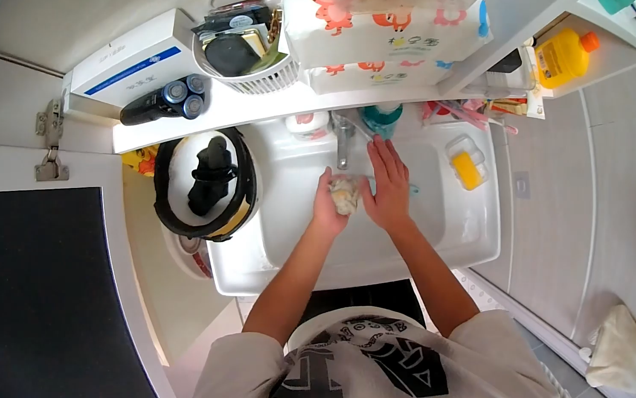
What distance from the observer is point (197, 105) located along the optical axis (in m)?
0.285

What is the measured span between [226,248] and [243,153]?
30.2 cm

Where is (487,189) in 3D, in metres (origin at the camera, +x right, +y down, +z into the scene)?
(0.454, -0.017, 0.602)

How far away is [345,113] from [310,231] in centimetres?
23.6

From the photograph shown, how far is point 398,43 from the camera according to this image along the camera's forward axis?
0.537 feet

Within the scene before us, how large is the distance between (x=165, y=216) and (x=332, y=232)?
1.109ft

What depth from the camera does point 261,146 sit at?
632mm

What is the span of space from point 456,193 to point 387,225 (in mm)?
302

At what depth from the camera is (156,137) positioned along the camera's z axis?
1.196 ft

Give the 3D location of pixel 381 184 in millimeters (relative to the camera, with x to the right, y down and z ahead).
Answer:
(113, -26, 461)

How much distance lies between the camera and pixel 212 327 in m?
1.045

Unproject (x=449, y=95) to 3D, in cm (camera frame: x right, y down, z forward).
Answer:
(16.6, -12.7, 28.3)

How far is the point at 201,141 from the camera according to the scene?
1.780 feet

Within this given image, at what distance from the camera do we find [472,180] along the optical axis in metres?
0.609

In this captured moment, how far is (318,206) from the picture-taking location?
1.761 feet

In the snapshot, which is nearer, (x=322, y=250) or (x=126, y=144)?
(x=126, y=144)

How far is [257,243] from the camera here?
0.688m

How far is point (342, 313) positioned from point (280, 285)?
0.699 feet

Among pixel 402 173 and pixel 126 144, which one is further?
pixel 402 173

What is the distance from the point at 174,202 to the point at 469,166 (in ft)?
2.359
